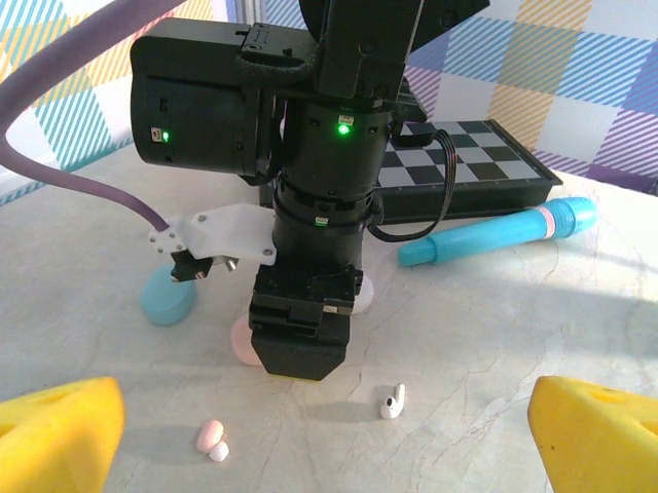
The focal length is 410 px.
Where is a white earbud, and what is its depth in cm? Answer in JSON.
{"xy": [393, 403], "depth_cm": 29.3}
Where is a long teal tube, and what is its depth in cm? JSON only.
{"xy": [504, 234], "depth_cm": 42.3}
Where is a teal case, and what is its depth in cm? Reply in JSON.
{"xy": [168, 298], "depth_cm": 35.0}
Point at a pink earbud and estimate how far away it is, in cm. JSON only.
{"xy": [213, 439], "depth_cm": 27.2}
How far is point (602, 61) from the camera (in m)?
0.55
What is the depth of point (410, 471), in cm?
27.0
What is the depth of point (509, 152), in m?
0.53
